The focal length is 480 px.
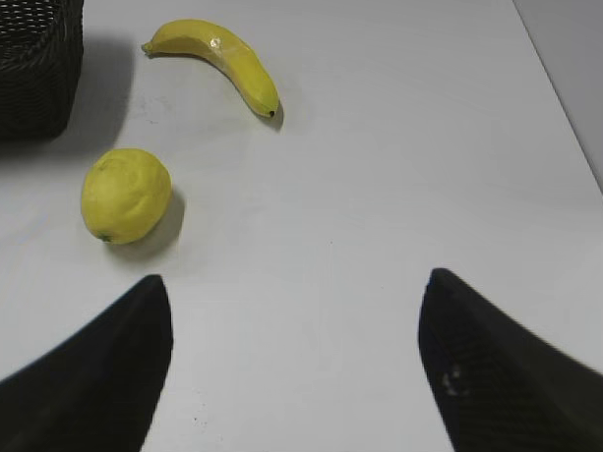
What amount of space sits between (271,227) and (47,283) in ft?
0.615

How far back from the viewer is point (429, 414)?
328mm

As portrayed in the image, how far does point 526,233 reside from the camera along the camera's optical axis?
0.406 metres

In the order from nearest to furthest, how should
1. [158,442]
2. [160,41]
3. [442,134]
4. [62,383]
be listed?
[62,383], [158,442], [442,134], [160,41]

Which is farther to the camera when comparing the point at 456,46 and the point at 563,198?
the point at 456,46

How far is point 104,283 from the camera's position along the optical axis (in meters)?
0.398

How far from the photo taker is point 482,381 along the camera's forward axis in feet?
0.301

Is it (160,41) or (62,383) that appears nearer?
(62,383)

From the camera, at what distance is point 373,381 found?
0.341m

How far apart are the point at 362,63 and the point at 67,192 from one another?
0.343 m

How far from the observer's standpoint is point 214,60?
21.09 inches

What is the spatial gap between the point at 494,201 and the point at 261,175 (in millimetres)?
213

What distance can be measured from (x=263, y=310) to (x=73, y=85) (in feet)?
1.070

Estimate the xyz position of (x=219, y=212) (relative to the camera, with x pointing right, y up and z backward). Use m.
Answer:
(-0.073, 0.012, -0.434)

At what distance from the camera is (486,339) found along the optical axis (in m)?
0.090

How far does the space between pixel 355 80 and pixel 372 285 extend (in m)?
0.260

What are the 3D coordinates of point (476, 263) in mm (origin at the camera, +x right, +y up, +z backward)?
(141, -30, -390)

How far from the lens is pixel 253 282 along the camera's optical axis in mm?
392

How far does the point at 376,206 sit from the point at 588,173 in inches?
7.84

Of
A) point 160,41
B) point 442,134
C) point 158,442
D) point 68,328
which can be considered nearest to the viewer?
point 158,442

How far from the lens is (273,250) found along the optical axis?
0.408 meters

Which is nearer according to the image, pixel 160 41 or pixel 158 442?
pixel 158 442

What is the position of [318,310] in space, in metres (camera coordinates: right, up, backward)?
(0.013, -0.065, -0.375)
